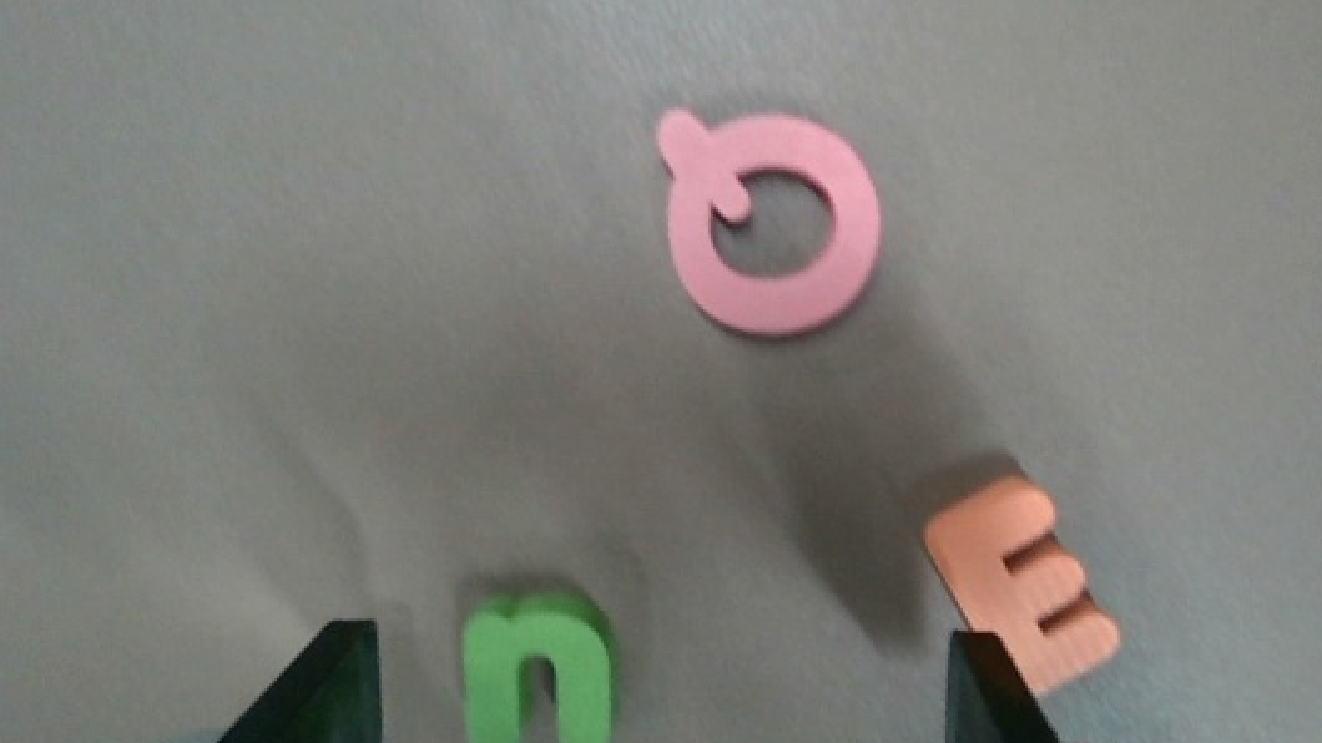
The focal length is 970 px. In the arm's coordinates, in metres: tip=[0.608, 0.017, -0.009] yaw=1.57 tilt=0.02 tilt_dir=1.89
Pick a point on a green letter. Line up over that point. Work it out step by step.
Green letter: at (559, 629)
Spot straight below the gripper: (665, 675)
Offset right in the picture ≈ -0.016 m
Offset up in the picture ≈ 0.013 m
Picture right, in the arm's axes = (cos(yaw), sin(yaw)) = (cos(1.57), sin(1.57)) = (0.001, 1.000)
Picture up, in the arm's axes = (-sin(yaw), cos(yaw)) = (-1.000, 0.001)
Move = offset right * picture right + offset up * picture up = -0.016 * (0.001, 1.000) + 0.013 * (-1.000, 0.001) = (-0.013, -0.016) m
Target = tip + move = (0.608, 0.017) + (-0.013, -0.016) = (0.595, 0.001) m
Distance to move = sqrt((-0.013)^2 + (-0.016)^2) = 0.021 m
Already lined up (within 0.02 m)? 0.021 >= 0.02, so no
